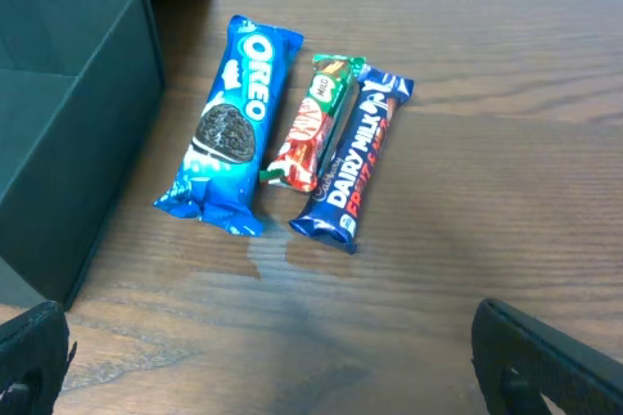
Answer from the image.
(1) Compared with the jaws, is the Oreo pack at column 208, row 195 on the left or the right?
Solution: left
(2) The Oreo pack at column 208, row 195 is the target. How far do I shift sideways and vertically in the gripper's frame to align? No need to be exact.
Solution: left: 1 inch; down: 1 inch
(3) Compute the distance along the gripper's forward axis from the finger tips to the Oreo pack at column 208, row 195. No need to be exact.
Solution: 5 inches
